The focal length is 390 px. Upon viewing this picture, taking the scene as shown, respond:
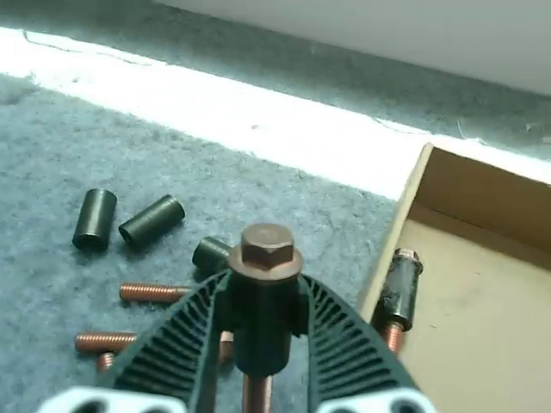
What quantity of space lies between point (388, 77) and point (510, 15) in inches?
4.72

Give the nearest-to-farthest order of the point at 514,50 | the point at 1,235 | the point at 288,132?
1. the point at 1,235
2. the point at 288,132
3. the point at 514,50

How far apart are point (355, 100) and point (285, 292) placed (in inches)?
10.88

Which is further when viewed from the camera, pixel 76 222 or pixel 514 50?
pixel 514 50

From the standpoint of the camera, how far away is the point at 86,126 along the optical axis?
288mm

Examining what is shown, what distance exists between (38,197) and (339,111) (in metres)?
0.233

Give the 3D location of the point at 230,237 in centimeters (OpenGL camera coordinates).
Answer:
(-3.3, -1.9, -23.3)

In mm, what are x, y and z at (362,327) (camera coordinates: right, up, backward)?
(19, -30, -96)

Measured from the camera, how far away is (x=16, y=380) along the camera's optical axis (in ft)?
0.562

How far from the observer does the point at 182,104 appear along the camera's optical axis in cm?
31.9

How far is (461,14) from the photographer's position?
367mm

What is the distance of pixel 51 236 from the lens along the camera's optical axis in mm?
222

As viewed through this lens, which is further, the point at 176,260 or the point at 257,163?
the point at 257,163

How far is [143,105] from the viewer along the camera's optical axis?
1.027 feet

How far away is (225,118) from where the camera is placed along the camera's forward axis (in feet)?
1.024

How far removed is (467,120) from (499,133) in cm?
2.8

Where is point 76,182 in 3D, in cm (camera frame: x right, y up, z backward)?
(-13.5, 1.5, -25.1)

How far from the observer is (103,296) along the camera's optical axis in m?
0.202

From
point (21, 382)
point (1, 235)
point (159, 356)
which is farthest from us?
point (1, 235)

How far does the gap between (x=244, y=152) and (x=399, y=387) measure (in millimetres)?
228

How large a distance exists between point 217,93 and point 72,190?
14.5 centimetres

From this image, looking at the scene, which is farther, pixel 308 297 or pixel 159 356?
pixel 308 297

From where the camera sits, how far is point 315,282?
0.116 m
